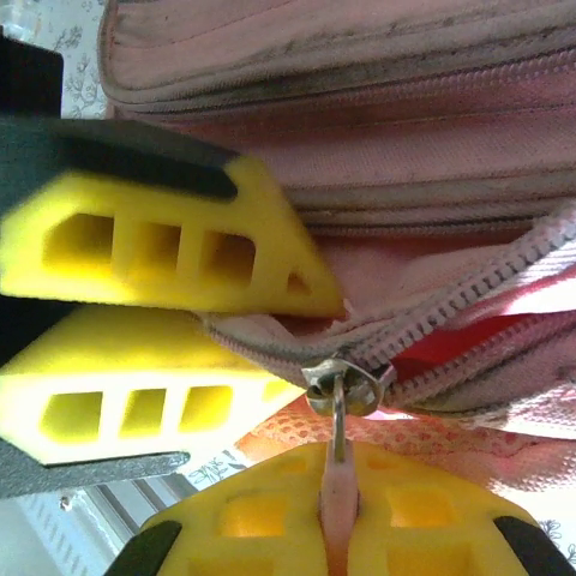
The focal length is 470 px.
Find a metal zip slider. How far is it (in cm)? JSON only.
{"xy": [365, 387], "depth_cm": 7.8}
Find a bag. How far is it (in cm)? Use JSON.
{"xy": [492, 165], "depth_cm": 8.8}
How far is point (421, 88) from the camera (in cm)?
9.7
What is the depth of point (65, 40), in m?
0.37
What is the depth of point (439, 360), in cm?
8.5
